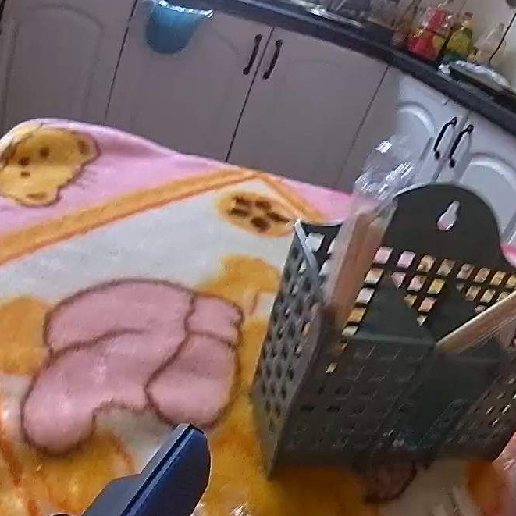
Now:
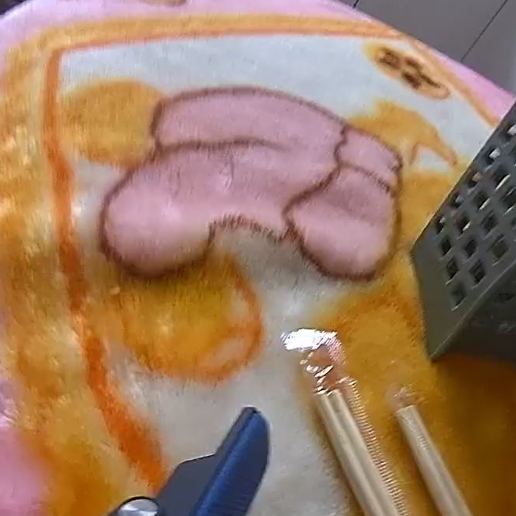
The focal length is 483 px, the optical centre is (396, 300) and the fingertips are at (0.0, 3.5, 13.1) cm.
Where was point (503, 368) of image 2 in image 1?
[332, 471]
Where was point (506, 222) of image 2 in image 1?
[285, 371]
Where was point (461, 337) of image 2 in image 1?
[280, 459]
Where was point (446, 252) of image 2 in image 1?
[264, 394]
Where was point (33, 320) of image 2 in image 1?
out of view
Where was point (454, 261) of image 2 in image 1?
[268, 401]
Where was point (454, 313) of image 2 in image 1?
[271, 442]
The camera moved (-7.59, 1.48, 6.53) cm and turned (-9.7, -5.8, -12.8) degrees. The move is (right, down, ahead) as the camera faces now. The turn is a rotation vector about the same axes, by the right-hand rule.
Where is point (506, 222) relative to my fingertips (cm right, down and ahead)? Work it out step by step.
Same point in image 1: (285, 371)
Lens distortion: small
Without the rotation = (285, 371) rotated by (9.7, 5.8, 12.8) degrees = (332, 269)
Shift in x = 332 − 506 = -174 px
Pixels from centre = 332 − 396 = -64 px
Depth = (focal length × move right − pixels from centre × move ahead) / shift = (483 × (-7.59) − (-64) × 6.53) / (-174) = (-3665.97 − (-417.92)) / (-174) = -3248.05 / (-174) = 18.7 cm
Right of the camera = (x − centre x) × depth / focal length = (506 − 396) × 18.7 / 483 = 4.3 cm
Down from the camera = (y − centre y) × depth / focal length = (222 − 300) × 18.7 / 483 = -3.0 cm
From the fingertips = (right, down, depth) − fingertips = (4.3, -3.0, 18.7) − (0.0, 3.5, 13.1) = (4.3, -6.5, 5.6) cm
Would closing now pinch that exact spot? no
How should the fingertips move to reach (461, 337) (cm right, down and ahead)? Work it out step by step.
Same point in image 1: (280, 459)
Lens distortion: significant, but it mostly cancels in the depth
Without the rotation = (280, 459) rotated by (9.7, 5.8, 12.8) degrees = (312, 348)
Shift in x = 312 − 461 = -149 px
Pixels from centre = 312 − 396 = -84 px
Depth = (focal length × move right − pixels from centre × move ahead) / shift = (483 × (-7.59) − (-84) × 6.53) / (-149) = (-3665.97 − (-548.52)) / (-149) = -3117.45 / (-149) = 20.9 cm
Right of the camera = (x − centre x) × depth / focal length = (461 − 396) × 20.9 / 483 = 2.8 cm
Down from the camera = (y − centre y) × depth / focal length = (337 − 300) × 20.9 / 483 = 1.6 cm
From the fingertips = (right, down, depth) − fingertips = (2.8, 1.6, 20.9) − (0.0, 3.5, 13.1) = (2.8, -1.9, 7.8) cm
Would closing now pinch that exact spot? no
